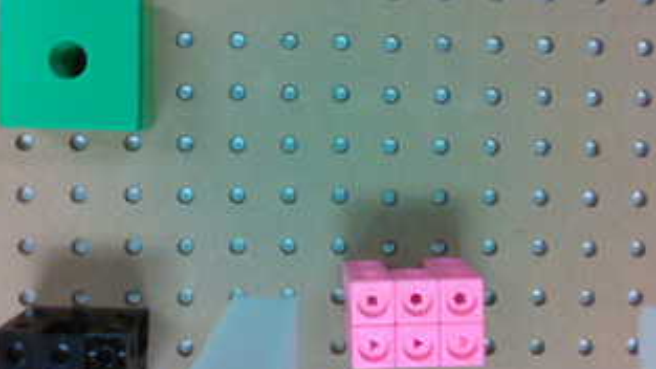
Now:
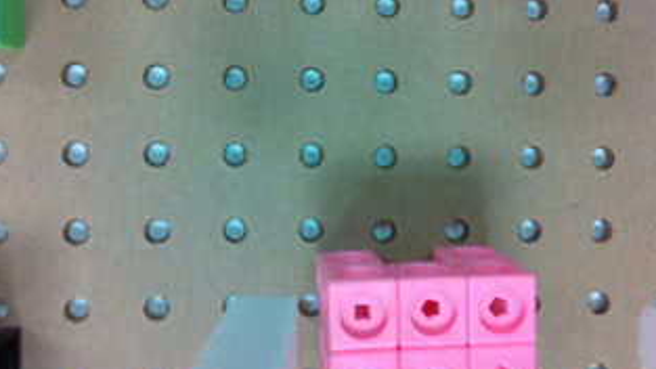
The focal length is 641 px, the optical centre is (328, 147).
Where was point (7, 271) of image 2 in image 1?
[140, 272]
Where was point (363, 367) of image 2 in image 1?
[372, 335]
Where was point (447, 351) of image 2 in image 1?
[426, 326]
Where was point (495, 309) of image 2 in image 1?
[458, 299]
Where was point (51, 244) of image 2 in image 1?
[169, 254]
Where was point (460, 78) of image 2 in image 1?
[441, 143]
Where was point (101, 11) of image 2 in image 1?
[202, 102]
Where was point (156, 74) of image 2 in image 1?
[237, 142]
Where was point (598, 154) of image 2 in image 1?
[538, 194]
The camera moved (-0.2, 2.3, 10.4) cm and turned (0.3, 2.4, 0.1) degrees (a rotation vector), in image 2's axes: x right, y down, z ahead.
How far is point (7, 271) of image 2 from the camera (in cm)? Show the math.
In image 1: (140, 272)
Lens distortion: small
Without the rotation = (140, 272) rotated by (-0.3, -2.4, -0.1) degrees = (110, 278)
Shift in x = 110 - 7 = 103 px
Pixels from centre = 110 - 328 = -218 px
Depth = (focal length * move right - pixels from centre * move ahead) / shift = (641 * (-0.2) - (-218) * 10.4) / 103 = (-128.2 - (-2267.2)) / 103 = 2139 / 103 = 20.8 cm
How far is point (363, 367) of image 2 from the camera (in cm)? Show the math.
In image 1: (372, 335)
Lens distortion: small
Without the rotation = (372, 335) rotated by (-0.3, -2.4, -0.1) degrees = (345, 338)
Shift in y = 338 - 367 = -29 px
Pixels from centre = 338 - 147 = 191 px
Depth = (focal length * move down - pixels from centre * move ahead) / shift = (641 * 2.3 - 191 * 10.4) / (-29) = (1474.3 - 1986.4) / (-29) = -512.1 / (-29) = 17.7 cm
